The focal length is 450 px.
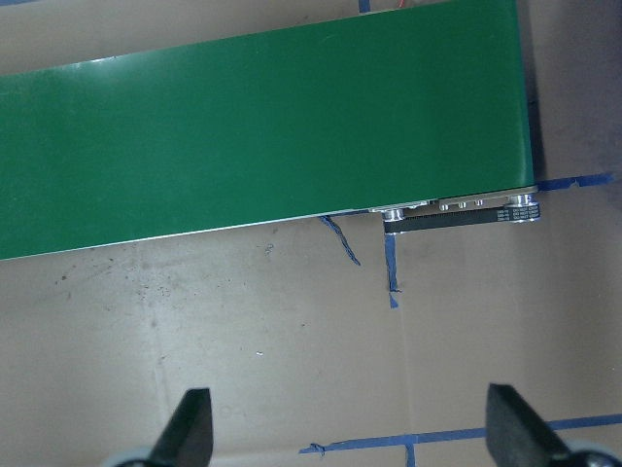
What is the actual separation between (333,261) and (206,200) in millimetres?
141

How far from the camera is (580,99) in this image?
0.417 meters

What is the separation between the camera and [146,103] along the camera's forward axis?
36.6cm

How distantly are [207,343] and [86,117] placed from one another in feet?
0.784

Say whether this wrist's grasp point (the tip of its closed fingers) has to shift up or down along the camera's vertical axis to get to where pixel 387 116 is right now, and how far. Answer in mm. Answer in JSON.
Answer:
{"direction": "up", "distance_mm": 151}

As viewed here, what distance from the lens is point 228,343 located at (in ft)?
1.495

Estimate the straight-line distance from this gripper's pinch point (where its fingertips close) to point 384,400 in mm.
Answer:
320

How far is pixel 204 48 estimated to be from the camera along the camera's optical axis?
0.359m

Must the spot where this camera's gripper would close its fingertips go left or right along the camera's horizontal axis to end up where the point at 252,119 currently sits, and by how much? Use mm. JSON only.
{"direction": "left", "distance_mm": 63}

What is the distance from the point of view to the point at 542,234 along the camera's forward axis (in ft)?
1.416

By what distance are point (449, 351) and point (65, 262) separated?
396mm

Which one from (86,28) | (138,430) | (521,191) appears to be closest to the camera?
(521,191)

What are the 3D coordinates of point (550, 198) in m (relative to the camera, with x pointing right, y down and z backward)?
(0.223, -0.030, -0.428)

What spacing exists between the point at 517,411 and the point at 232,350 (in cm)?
36.7

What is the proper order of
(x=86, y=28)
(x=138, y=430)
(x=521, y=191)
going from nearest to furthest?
(x=521, y=191), (x=86, y=28), (x=138, y=430)

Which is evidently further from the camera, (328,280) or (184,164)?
(328,280)

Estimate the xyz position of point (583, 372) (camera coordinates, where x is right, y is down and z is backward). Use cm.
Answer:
(26.4, 14.0, -44.3)

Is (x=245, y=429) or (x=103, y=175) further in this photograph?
(x=245, y=429)

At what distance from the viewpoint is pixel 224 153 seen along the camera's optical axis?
36.6 cm

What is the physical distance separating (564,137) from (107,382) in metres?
0.514

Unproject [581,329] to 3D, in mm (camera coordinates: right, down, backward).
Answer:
(259, 97, -439)

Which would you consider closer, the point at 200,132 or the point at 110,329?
the point at 200,132

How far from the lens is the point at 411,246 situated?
438 mm

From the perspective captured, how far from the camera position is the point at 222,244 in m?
0.446

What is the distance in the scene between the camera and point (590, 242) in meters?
0.430

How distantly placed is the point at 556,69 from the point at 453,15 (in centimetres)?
13.6

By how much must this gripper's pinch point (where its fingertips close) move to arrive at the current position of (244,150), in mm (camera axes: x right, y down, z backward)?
(-70, -125, -206)
